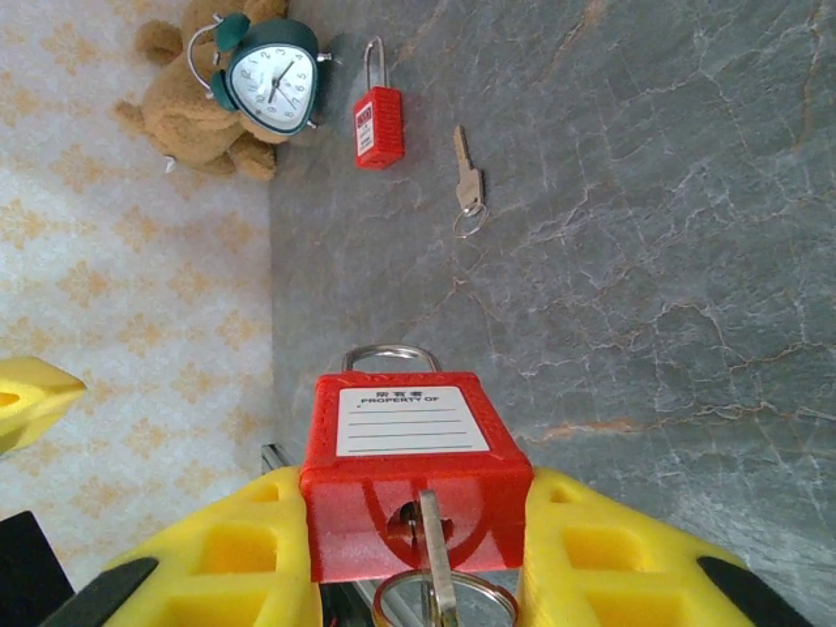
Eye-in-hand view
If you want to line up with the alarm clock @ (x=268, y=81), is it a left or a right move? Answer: Should be left.
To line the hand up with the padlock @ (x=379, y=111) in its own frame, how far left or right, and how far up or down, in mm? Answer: Shift 29 mm left and 43 mm up.
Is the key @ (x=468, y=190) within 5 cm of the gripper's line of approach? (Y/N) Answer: Y.
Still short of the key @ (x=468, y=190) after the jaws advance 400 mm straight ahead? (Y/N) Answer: N.
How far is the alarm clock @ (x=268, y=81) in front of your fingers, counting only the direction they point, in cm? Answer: It's 42.3 cm.
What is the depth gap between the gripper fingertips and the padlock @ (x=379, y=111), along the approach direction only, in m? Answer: About 0.291 m along the axis.
